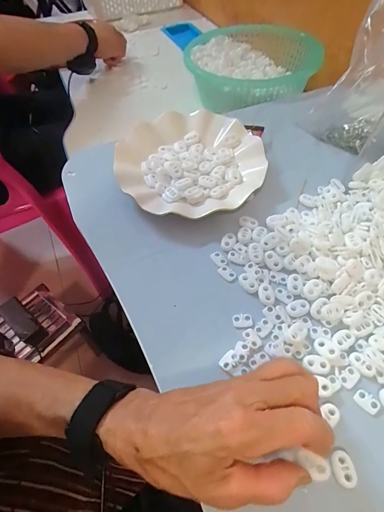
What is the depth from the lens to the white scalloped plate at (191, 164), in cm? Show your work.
Edges: (114, 164), (268, 164)
True span across the line of sight ≈ 18.8 cm
Span in the image = 268 − 114 = 154 px
Focal length ≈ 320 px
Depth = focal length × true span / span in the image = 320 × 18.8 / 154 = 39.1 cm
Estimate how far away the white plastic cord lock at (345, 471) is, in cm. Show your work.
Edges: (336, 449), (350, 488)
True span across the line of sight ≈ 2.9 cm
Span in the image = √((350 − 336)² + (488 − 449)²) = 41 px
Depth = focal length × true span / span in the image = 320 × 2.9 / 41 = 22.6 cm
